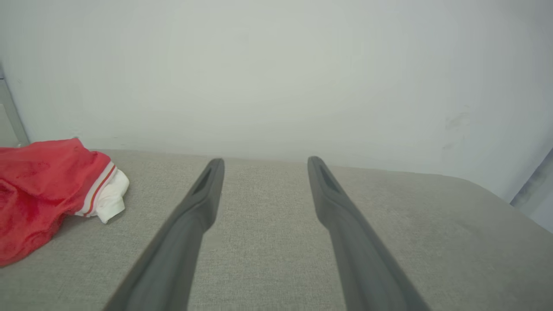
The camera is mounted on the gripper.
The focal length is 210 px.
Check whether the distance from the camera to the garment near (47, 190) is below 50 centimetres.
Yes
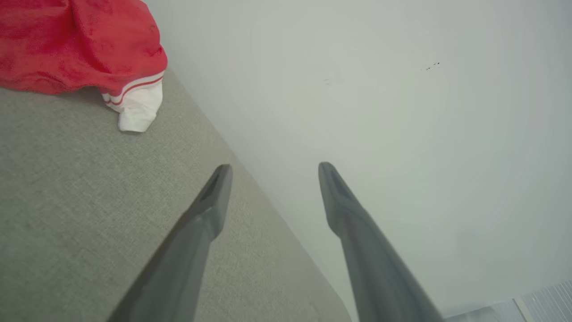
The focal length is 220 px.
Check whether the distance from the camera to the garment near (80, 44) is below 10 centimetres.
No
